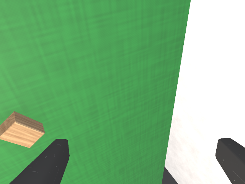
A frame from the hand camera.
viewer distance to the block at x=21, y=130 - 193 millimeters
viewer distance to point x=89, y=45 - 198 millimeters
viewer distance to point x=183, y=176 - 1017 millimeters
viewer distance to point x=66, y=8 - 168 millimeters
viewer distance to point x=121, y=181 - 414 millimeters
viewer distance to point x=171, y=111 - 354 millimeters
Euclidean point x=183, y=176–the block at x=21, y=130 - 1025 millimeters
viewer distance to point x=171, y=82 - 304 millimeters
